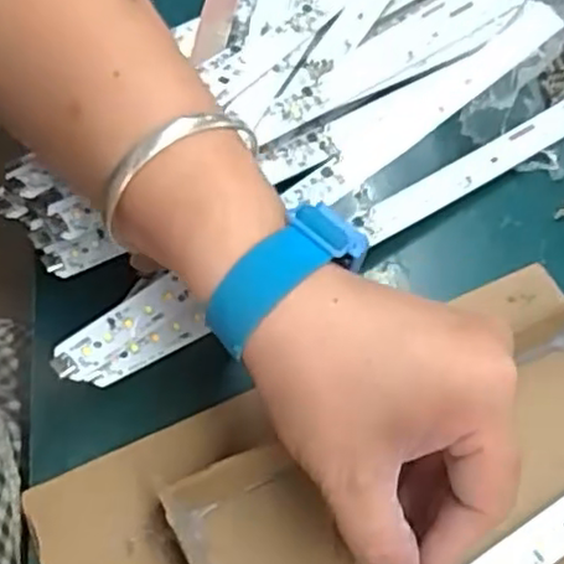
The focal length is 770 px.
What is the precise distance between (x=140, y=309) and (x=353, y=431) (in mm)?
121

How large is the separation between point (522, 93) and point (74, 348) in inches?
10.44

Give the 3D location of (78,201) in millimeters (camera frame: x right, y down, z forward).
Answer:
(-86, -33, 334)

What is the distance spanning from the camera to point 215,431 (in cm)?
32.6

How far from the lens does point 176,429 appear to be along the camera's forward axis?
0.327m

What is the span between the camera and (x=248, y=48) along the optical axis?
0.403 m

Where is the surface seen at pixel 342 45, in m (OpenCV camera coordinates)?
(0.033, -0.126, 0.419)

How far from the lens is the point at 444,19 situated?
0.430 m

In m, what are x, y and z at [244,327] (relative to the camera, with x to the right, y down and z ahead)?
(-0.011, 0.015, 0.242)

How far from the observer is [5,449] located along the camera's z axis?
0.376 m

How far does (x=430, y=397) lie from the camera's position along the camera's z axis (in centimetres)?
22.9

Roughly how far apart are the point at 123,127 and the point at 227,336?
0.265ft

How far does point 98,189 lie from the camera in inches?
11.00

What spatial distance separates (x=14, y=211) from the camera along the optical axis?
34.4 cm

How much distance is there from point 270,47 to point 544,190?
0.523ft

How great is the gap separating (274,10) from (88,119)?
193 mm

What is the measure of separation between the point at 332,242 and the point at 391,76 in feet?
0.592

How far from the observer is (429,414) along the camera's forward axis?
22.9 centimetres
